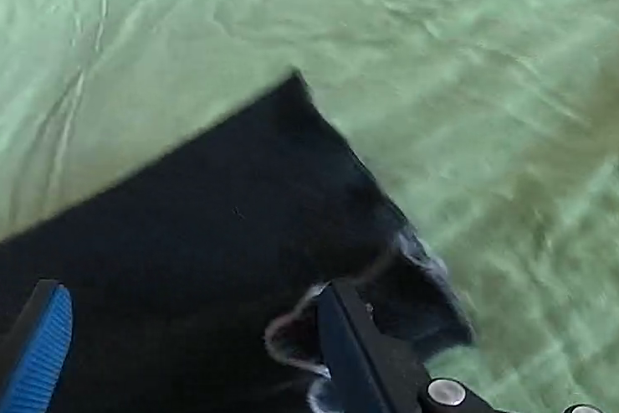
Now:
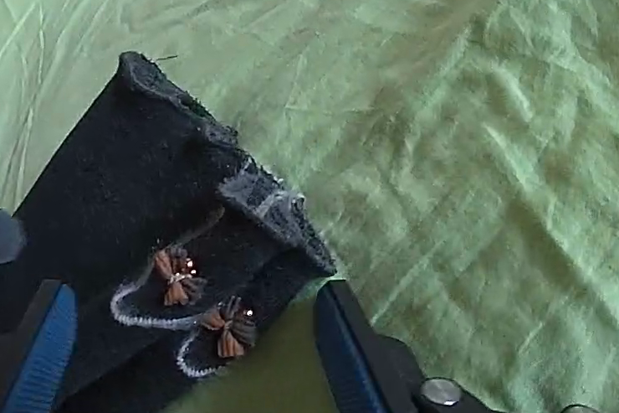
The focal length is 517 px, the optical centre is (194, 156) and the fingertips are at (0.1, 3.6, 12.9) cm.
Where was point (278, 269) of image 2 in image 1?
[438, 335]
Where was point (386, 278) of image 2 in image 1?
[520, 353]
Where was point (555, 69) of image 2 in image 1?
out of view
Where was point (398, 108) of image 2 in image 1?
[545, 207]
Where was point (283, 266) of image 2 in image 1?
[443, 333]
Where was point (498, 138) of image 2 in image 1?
out of view
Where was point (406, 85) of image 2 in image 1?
[552, 188]
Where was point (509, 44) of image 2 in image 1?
out of view
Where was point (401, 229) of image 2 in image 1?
[538, 312]
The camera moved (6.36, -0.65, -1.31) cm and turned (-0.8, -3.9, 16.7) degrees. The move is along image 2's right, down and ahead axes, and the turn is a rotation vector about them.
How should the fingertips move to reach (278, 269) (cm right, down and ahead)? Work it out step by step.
Match in image 1: (438, 335)
Lens distortion: too large to triangulate
Depth by eye ≈ 13.7 cm
Right of the camera = (x - centre x) * depth / focal length = (278 - 194) * 13.7 / 517 = 2.2 cm
Down from the camera = (y - centre y) * depth / focal length = (269 - 156) * 13.7 / 517 = 3.0 cm
From the fingertips = (right, down, depth) - fingertips = (2.2, 3.0, 13.7) - (0.1, 3.6, 12.9) = (2.1, -0.6, 0.8) cm
If I closed now, would that point be between the fingertips? maybe
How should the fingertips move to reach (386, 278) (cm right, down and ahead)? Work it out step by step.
Match in image 1: (520, 353)
Lens distortion: too large to triangulate
Depth by eye ≈ 12.3 cm
Right of the camera ≈ 4.9 cm
Down from the camera ≈ 3.1 cm
From the fingertips = (right, down, depth) - fingertips = (4.9, 3.1, 12.3) - (0.1, 3.6, 12.9) = (4.8, -0.5, -0.6) cm
If I closed now, would that point be between the fingertips? maybe
